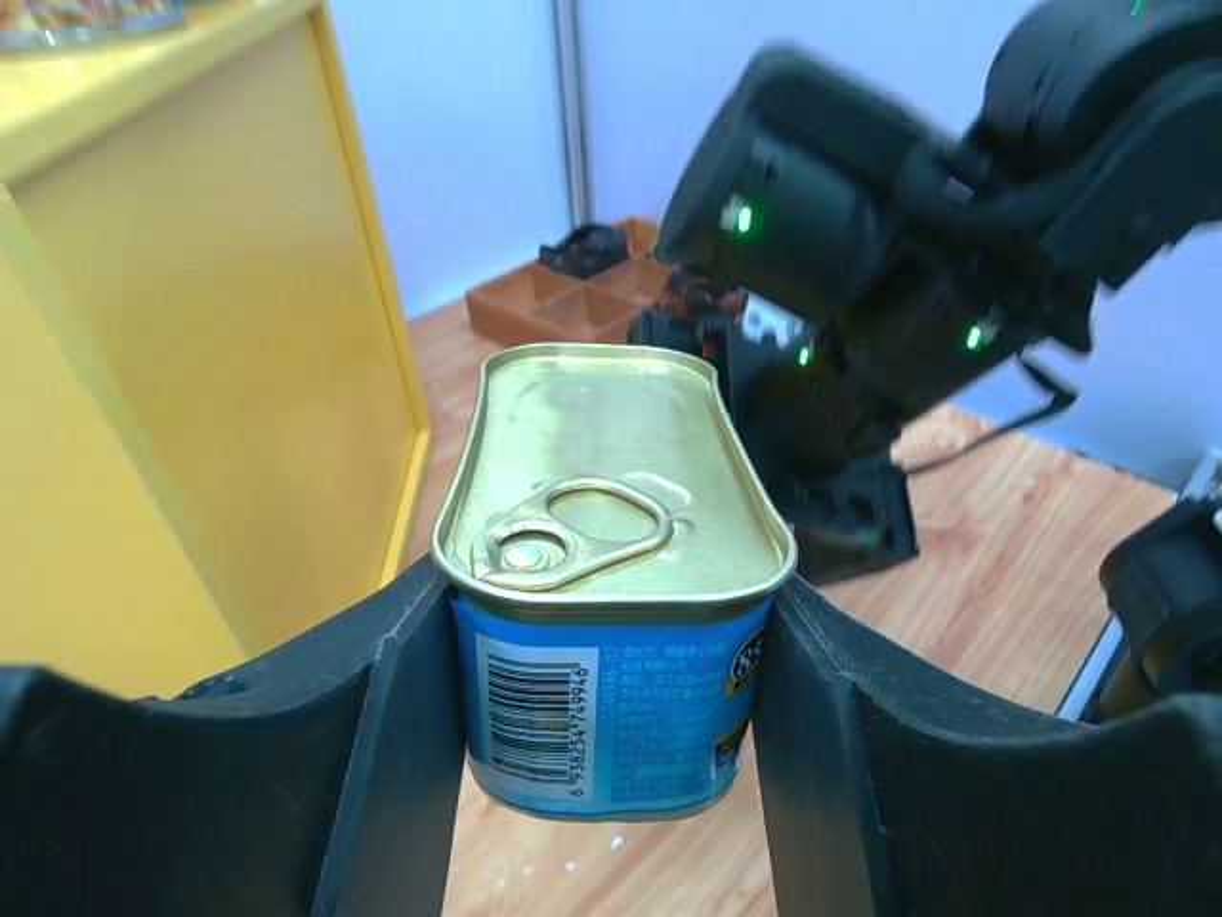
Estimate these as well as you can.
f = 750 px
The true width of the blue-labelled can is 4.6 cm.
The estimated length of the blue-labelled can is 9.5 cm.
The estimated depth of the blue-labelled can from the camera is 11.0 cm.
